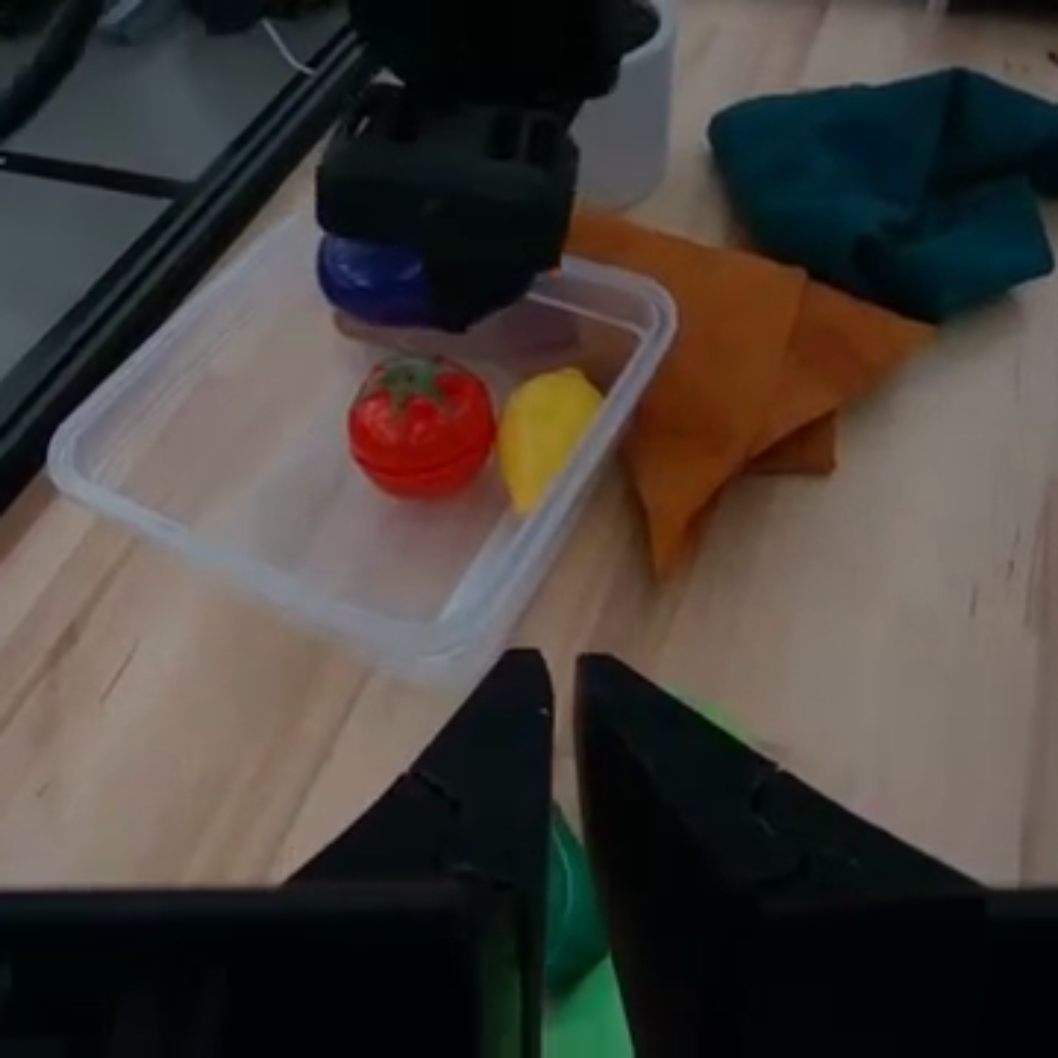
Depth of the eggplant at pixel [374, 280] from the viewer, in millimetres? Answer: I'd say 330mm.
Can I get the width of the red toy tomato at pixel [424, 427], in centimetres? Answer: roughly 5cm
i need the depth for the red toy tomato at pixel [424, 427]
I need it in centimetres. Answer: Around 33cm.
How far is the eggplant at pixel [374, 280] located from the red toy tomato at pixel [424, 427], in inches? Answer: Estimated: 2in.
